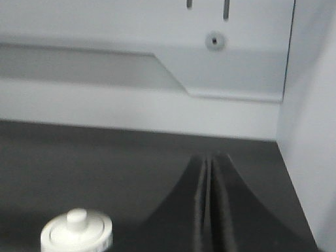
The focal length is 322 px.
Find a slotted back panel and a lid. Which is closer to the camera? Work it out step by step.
Slotted back panel: at (131, 16), depth ≈ 85.8 cm
Lid: at (76, 235), depth ≈ 38.8 cm
Depths: 38.8 < 85.8
Answer: lid
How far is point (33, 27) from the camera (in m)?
0.894
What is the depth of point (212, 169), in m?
0.106
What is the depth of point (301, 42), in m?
0.745
